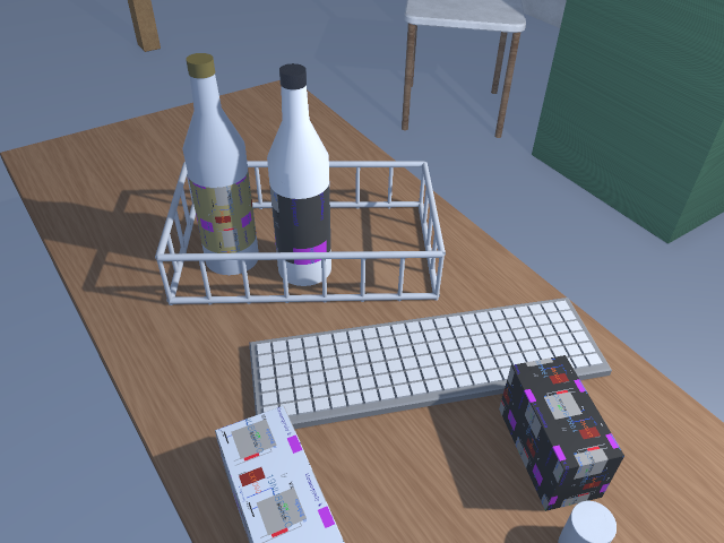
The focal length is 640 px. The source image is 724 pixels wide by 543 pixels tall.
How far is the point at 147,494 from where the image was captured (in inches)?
55.82

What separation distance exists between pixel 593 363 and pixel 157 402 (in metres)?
0.53

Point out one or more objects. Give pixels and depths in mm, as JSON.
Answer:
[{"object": "keyboard", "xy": [415, 361], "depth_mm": 777}, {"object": "box", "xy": [559, 432], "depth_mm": 627}, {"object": "bottle", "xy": [299, 183], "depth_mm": 779}]

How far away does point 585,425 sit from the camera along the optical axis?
2.075ft

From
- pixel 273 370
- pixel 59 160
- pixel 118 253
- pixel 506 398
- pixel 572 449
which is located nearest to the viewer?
pixel 572 449

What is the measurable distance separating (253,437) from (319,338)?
19.3cm

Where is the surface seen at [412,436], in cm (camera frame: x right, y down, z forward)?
(5.7, 18.6, 71.9)

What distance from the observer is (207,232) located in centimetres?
86.4

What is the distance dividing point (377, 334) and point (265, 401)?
16.7cm

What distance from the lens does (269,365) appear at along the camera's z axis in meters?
0.77

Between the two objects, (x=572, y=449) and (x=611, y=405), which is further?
(x=611, y=405)

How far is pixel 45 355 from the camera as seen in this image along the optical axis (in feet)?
5.58

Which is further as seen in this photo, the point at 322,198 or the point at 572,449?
the point at 322,198

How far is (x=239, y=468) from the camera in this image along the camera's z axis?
2.000 feet

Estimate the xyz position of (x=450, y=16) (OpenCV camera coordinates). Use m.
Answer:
(0.320, -0.917, 2.277)

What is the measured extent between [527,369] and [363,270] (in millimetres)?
256

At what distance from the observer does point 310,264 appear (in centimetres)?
87.0

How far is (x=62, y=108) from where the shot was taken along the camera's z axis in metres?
2.65
